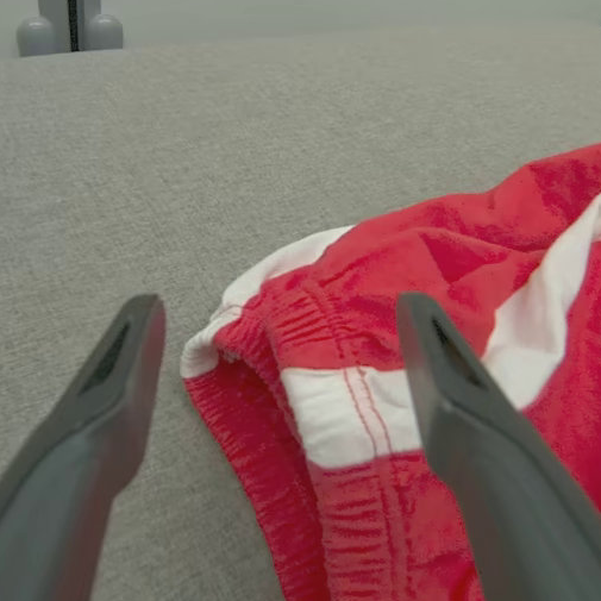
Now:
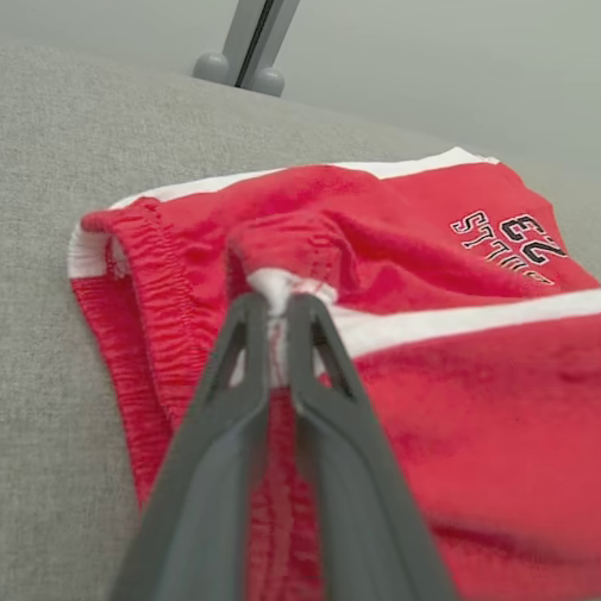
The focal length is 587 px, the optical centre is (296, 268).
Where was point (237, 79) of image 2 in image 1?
[70, 38]
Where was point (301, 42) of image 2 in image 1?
out of view
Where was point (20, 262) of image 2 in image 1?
out of view
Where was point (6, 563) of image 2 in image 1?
out of view
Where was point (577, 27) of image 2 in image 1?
out of view
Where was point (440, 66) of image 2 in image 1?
out of view
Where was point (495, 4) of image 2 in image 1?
out of view
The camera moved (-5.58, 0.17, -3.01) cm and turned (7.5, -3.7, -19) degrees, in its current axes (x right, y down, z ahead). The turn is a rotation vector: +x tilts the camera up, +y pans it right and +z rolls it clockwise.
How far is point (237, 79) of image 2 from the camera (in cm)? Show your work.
In image 1: (70, 38)
Lens distortion: small
Without the rotation = (70, 38) rotated by (-7.5, 3.7, 19) degrees = (190, 75)
Parallax in x = 190 - 237 = -47 px
Pixels from centre = 190 - 296 = -106 px
Depth = (focal length × move right - pixels from centre × move ahead) / parallax = (587 × (-5.58) - (-106) × (-3.01)) / (-47) = (-3275.46 - 319.06) / (-47) = -3594.52 / (-47) = 76.5 cm
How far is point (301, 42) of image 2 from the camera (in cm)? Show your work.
In image 1: out of view, so can't triangulate
Depth by eye ≈ 70.6 cm
